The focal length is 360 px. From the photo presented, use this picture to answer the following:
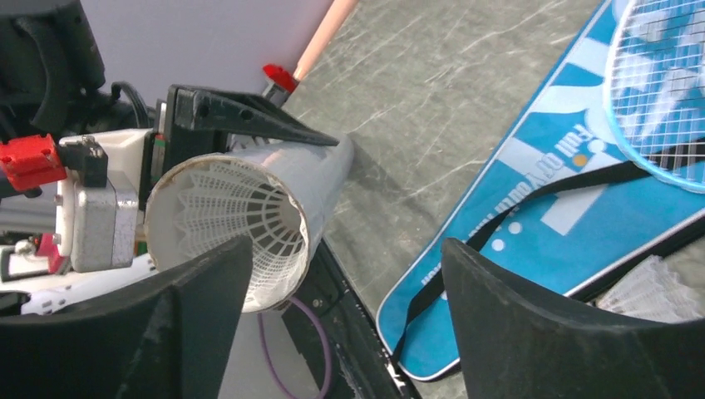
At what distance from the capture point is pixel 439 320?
0.387 m

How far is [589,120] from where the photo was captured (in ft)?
1.112

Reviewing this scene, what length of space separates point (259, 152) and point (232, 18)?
442 millimetres

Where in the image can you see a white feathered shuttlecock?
(237, 212)

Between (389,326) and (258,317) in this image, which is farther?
(258,317)

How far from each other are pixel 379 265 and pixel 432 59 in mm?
278

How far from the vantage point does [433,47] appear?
47.7cm

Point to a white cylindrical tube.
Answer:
(320, 179)

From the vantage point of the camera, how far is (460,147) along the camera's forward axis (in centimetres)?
42.7

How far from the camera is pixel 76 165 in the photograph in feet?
0.532

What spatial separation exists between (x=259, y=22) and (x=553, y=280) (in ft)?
1.800

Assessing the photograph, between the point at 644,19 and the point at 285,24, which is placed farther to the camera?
the point at 285,24

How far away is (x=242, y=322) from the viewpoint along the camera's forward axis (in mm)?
599

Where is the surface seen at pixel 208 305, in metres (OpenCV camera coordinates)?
(-0.045, 0.032, 0.106)

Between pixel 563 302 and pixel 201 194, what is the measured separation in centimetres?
18.3

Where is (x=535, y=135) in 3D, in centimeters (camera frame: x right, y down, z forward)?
(17.9, -6.3, 36.4)

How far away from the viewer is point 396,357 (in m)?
0.396

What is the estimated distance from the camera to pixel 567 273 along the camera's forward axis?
32.5 cm
